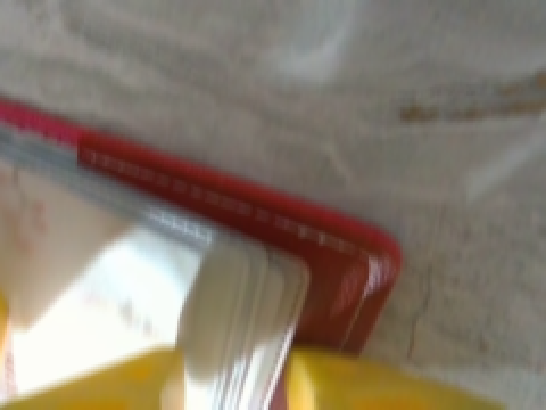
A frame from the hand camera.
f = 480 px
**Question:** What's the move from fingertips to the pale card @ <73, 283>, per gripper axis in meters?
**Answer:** Left: 0.034m, up: 0.013m, forward: 0.010m

